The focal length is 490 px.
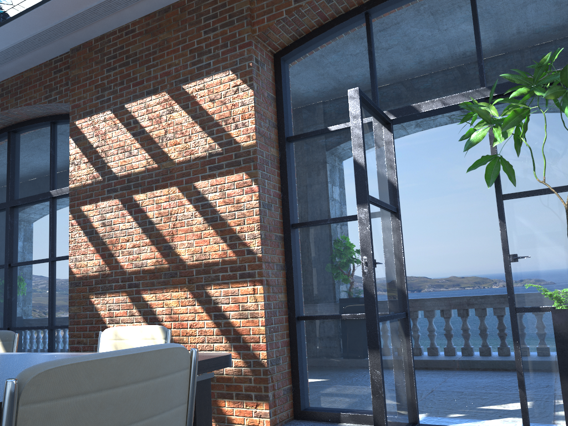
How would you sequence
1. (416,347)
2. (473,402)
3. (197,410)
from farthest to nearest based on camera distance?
(416,347) > (473,402) > (197,410)

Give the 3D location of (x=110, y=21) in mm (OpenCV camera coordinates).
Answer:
(-1811, -2200, 5119)

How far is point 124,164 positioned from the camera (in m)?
5.00

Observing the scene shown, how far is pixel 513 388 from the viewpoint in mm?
5067

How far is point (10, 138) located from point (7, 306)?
7.46 feet

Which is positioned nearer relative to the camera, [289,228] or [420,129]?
[289,228]

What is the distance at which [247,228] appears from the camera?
4.19m

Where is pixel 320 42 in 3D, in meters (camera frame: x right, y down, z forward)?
(0.34, -1.76, 4.56)

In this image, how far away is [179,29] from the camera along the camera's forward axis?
4.79 m

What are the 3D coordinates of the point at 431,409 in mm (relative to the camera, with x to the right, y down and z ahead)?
(1302, 1559, 4328)

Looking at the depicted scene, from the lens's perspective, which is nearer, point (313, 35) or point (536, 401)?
point (536, 401)

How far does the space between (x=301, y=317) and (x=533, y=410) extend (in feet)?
6.23

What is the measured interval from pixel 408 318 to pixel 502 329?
3.49m

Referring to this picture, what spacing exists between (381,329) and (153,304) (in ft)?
7.48

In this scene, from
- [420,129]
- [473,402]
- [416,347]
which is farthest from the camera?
[420,129]

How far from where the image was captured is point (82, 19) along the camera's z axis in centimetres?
505

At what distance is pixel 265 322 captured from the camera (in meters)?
4.02

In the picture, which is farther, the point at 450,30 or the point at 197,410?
the point at 450,30

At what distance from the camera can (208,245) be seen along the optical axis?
4374 mm

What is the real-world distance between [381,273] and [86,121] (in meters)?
3.71

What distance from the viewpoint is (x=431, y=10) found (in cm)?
407

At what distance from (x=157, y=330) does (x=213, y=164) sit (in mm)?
2089

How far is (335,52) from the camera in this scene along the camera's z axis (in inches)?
176
